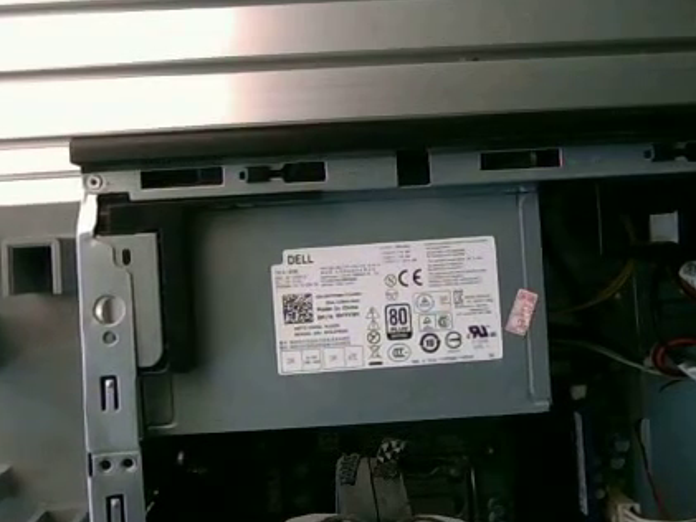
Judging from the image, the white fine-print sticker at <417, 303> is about 0.076 m long.
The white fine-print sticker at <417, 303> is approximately 0.042 m in width.
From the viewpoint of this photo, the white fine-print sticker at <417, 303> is 0.224 m away.
